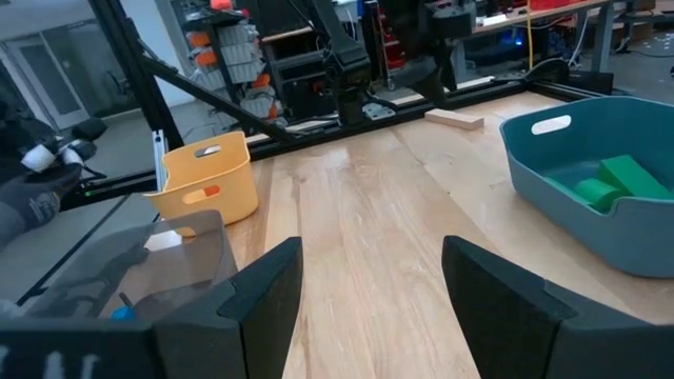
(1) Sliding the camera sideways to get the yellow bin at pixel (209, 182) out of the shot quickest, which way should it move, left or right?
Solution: right
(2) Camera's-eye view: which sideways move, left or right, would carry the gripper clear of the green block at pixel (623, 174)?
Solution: left
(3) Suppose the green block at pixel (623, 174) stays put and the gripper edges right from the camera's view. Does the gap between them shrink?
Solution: yes
